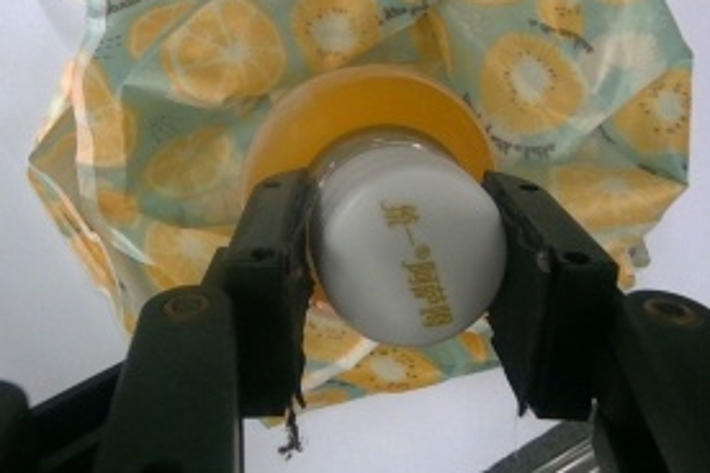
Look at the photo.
Estimate the white cap at [405, 232]'s real width, not how big it looks in the image. Give it in cm.
3.2
At what distance from the camera does the white cap at [405, 232] appear? Give it in cm.
8.9
